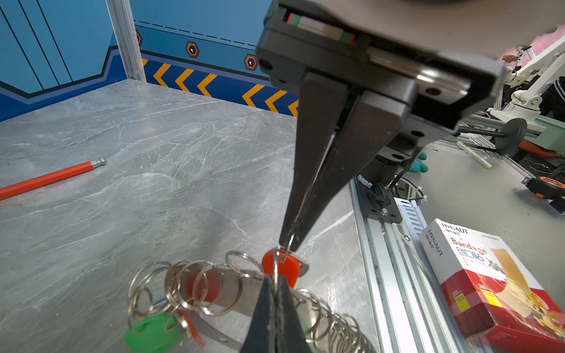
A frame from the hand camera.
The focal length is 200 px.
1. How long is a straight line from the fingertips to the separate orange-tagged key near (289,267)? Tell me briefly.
The gap is 1.5 cm.
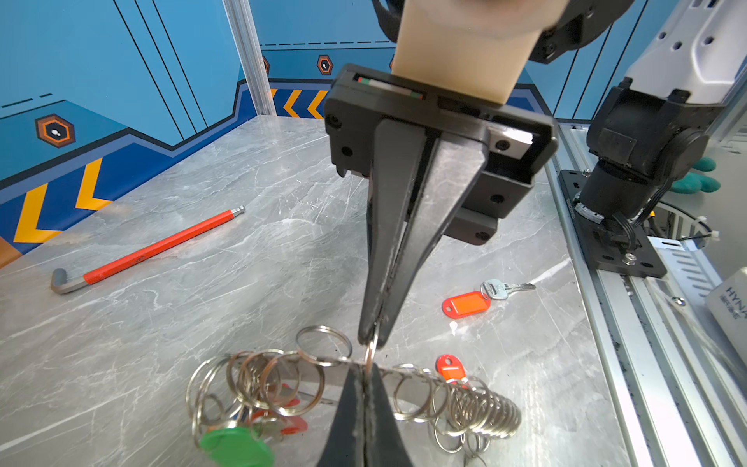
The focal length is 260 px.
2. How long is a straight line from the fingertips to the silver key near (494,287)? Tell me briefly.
The gap is 23.6 cm.
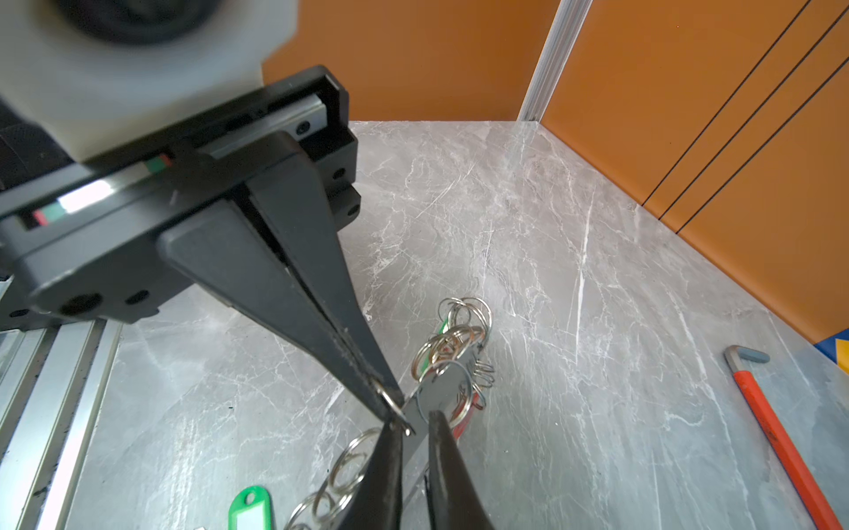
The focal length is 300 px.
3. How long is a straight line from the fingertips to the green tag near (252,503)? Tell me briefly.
The gap is 16.4 cm.
